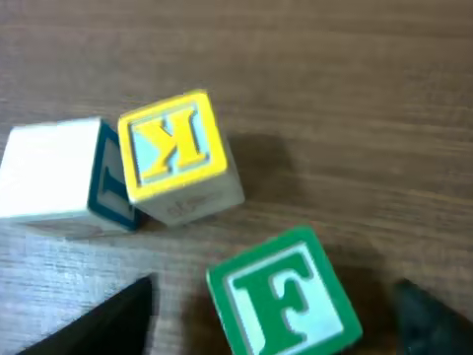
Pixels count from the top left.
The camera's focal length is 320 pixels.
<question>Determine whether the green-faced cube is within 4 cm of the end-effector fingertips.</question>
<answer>Yes.</answer>
